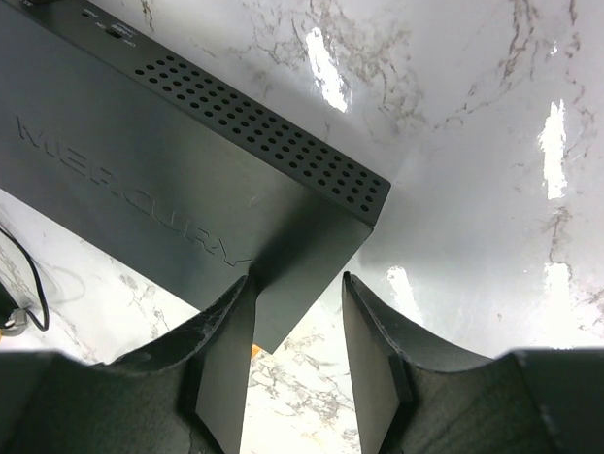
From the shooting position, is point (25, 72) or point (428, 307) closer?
point (25, 72)

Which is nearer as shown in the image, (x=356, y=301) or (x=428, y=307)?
(x=356, y=301)

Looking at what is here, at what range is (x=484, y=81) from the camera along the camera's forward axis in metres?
0.10

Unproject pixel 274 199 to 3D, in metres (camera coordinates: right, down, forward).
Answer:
(-0.009, -0.009, 0.122)

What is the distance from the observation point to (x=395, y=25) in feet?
0.33

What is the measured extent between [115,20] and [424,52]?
103 mm

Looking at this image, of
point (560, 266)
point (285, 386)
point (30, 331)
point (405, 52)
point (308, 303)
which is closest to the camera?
point (405, 52)

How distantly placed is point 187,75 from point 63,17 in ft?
0.14

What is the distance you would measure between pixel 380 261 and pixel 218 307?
0.07m

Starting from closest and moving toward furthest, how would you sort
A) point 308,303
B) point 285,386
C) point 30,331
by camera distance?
point 308,303, point 285,386, point 30,331

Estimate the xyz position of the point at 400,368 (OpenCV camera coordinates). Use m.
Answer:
(0.017, 0.024, 0.065)

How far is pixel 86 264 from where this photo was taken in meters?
0.26

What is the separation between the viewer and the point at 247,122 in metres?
0.12

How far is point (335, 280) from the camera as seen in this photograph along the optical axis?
16.9cm

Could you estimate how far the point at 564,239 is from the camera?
0.384ft

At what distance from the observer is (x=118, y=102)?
121 mm

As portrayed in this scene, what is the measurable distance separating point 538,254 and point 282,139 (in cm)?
9.2

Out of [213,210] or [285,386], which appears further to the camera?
[285,386]

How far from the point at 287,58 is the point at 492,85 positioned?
2.32 inches

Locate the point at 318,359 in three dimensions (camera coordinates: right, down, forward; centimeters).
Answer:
(0.9, 7.5, 21.5)

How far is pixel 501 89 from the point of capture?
0.10 m

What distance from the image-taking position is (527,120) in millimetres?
101

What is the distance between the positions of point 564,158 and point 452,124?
31 millimetres
